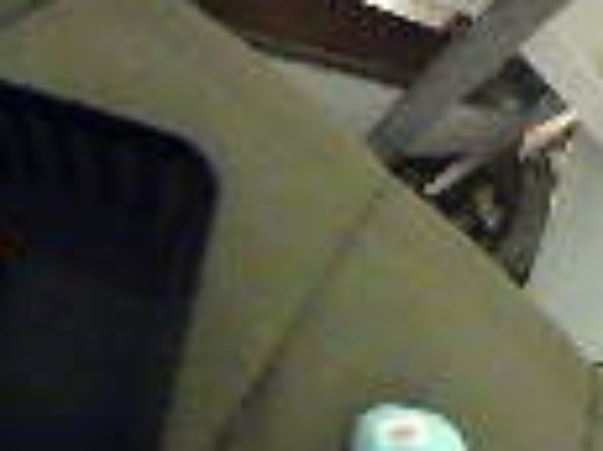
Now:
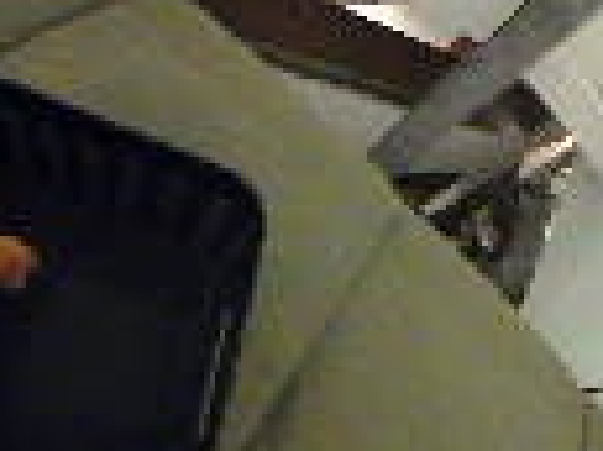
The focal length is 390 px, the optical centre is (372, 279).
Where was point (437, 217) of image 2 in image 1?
[440, 197]
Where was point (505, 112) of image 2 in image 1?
[503, 88]
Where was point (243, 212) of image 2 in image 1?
[196, 182]
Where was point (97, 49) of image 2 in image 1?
[61, 37]
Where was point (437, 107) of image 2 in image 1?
[435, 86]
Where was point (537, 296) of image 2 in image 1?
[543, 272]
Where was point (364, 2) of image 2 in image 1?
out of view
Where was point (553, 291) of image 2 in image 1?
[558, 266]
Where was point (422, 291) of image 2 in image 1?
[409, 265]
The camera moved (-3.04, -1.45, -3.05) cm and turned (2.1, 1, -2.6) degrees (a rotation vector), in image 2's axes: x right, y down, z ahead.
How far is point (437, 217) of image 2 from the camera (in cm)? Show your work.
Match in image 1: (440, 197)
Lens distortion: small
Without the rotation = (440, 197) rotated by (-2.1, -1, 2.6) degrees = (436, 215)
Disparity in y = 215 − 217 = -2 px, too small to triangulate
Estimated depth ≈ 559.4 cm
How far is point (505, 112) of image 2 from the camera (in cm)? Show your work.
Match in image 1: (503, 88)
Lens distortion: too large to triangulate
Estimated depth ≈ 527.3 cm
